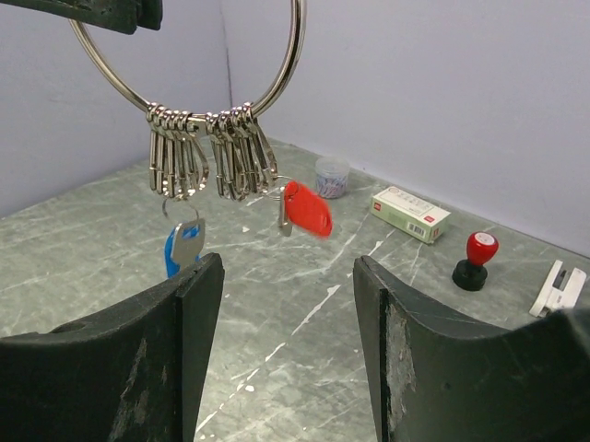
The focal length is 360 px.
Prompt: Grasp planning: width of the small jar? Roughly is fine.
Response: 5 centimeters

